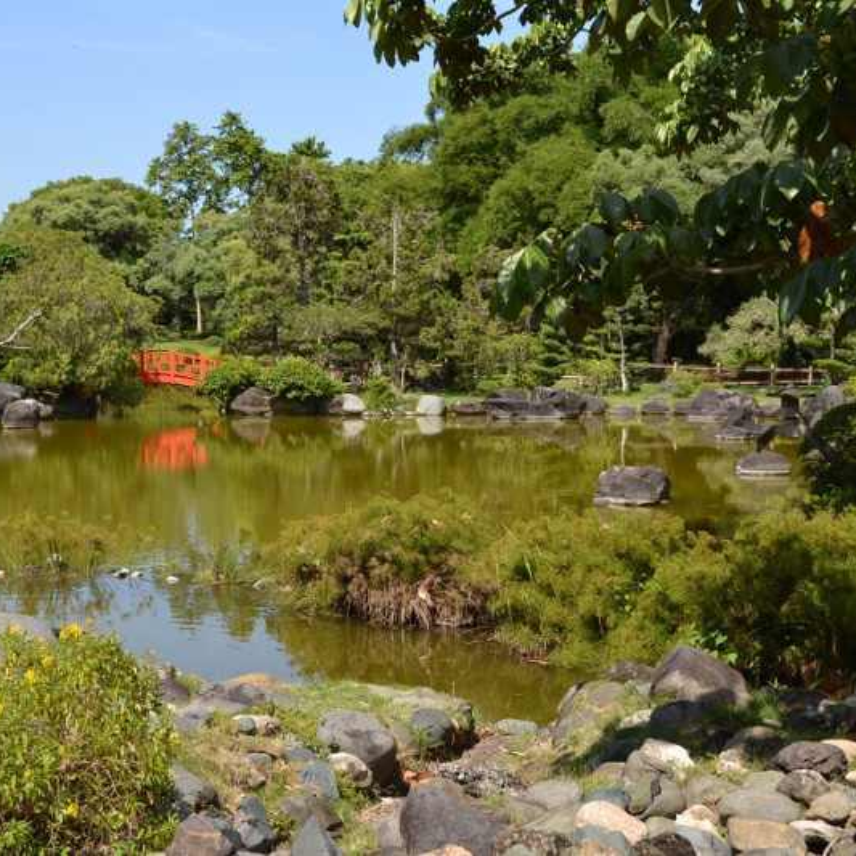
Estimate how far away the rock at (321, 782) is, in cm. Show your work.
Endpoints: (318, 759), (318, 797)
True size ~ 19.1 cm
Size in the image = 797 - 759 = 38 px
Focal length ~ 1180 px
Depth = focal length * true size / size in the image = 1180 * 19.1 / 38 = 593.1 cm
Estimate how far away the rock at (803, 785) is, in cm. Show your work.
Endpoints: (785, 774), (820, 795)
True size ~ 16.2 cm
Size in the image = sqrt((820 - 785)**2 + (795 - 774)**2) = 41 px
Depth = focal length * true size / size in the image = 1180 * 16.2 / 41 = 466.2 cm
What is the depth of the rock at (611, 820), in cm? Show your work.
Endpoints: (577, 811), (647, 831)
True size ~ 28.0 cm
Size in the image = sqrt((647 - 577)**2 + (831 - 811)**2) = 73 px
Depth = focal length * true size / size in the image = 1180 * 28.0 / 73 = 452.6 cm
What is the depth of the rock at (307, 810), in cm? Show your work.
Endpoints: (282, 811), (340, 816)
True size ~ 27.0 cm
Size in the image = sqrt((340 - 282)**2 + (816 - 811)**2) = 58 px
Depth = focal length * true size / size in the image = 1180 * 27.0 / 58 = 549.3 cm
